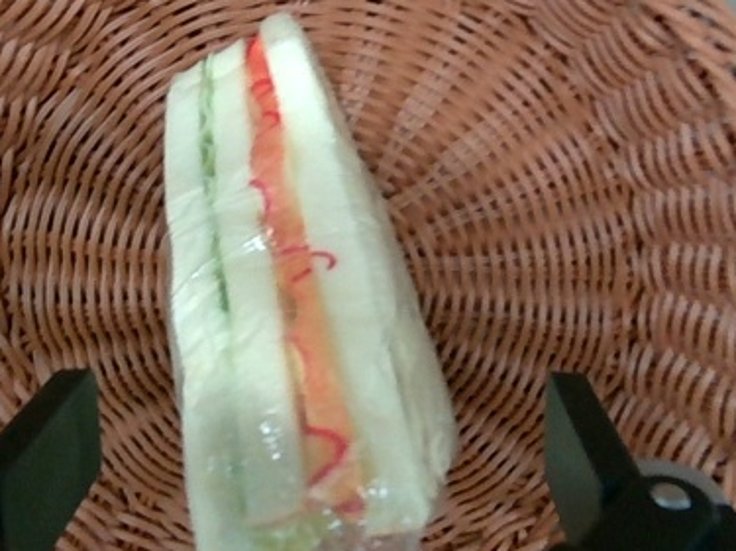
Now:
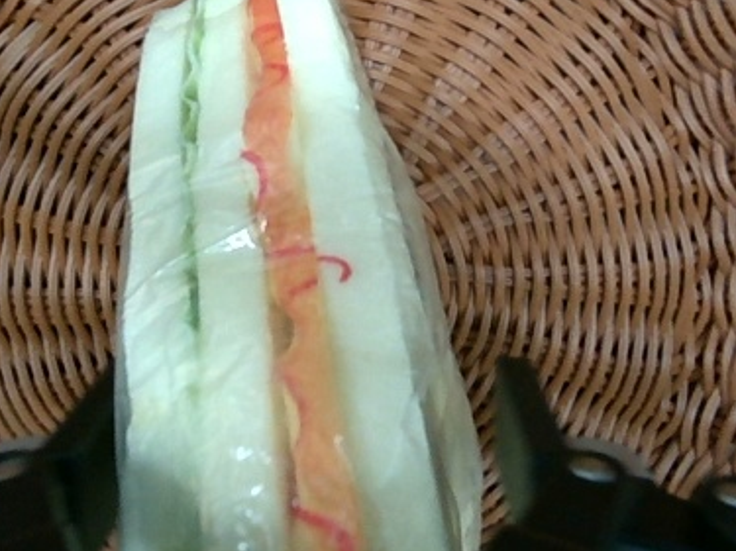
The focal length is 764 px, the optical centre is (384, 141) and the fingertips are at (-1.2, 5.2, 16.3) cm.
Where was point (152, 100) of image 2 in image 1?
[177, 146]
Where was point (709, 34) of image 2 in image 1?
[611, 59]
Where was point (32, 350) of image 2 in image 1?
[91, 353]
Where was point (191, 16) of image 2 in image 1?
[202, 78]
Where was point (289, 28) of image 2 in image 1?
[278, 83]
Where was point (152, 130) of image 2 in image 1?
[180, 169]
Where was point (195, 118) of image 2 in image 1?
[212, 157]
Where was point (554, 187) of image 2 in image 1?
[501, 189]
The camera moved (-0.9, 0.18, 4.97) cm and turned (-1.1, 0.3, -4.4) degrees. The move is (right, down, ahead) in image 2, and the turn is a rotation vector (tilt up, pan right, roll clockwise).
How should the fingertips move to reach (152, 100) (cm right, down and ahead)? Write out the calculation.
Match in image 1: (177, 146)
Lens distortion: small
Corrected for the turn = (177, 146) rotated by (1.1, -0.3, 4.4) degrees = (173, 115)
Shift in x = 173 − 152 = 21 px
Pixels from centre = 173 − 384 = -211 px
Depth = (focal length × move right − pixels from centre × move ahead) ÷ shift = (764 × (-0.9) − (-211) × 4.97) ÷ 21 = (-687.6 − (-1048.67)) ÷ 21 = 361.07 ÷ 21 = 17.2 cm
Right of the camera = (x − centre x) × depth ÷ focal length = (152 − 384) × 17.2 ÷ 764 = -5.2 cm
Down from the camera = (y − centre y) × depth ÷ focal length = (100 − 141) × 17.2 ÷ 764 = -0.9 cm
From the fingertips = (right, down, depth) − fingertips = (-5.2, -0.9, 17.2) − (-1.2, 5.2, 16.3) = (-4.0, -6.1, 0.9) cm
Between the fingers? no
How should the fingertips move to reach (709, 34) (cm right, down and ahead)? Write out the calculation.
Match in image 1: (611, 59)
Lens distortion: small
Corrected for the turn = (611, 59) rotated by (1.1, -0.3, 4.4) degrees = (613, 62)
Shift in x = 613 − 709 = -96 px
Pixels from centre = 613 − 384 = 229 px
Depth = (focal length × move right − pixels from centre × move ahead) ÷ shift = (764 × (-0.9) − 229 × 4.97) ÷ (-96) = (-687.6 − 1138.13) ÷ (-96) = -1825.73 ÷ (-96) = 19.0 cm
Right of the camera = (x − centre x) × depth ÷ focal length = (709 − 384) × 19.0 ÷ 764 = 8.1 cm
Down from the camera = (y − centre y) × depth ÷ focal length = (34 − 141) × 19.0 ÷ 764 = -2.7 cm
From the fingertips = (right, down, depth) − fingertips = (8.1, -2.7, 19.0) − (-1.2, 5.2, 16.3) = (9.3, -7.9, 2.7) cm
Between the fingers? no
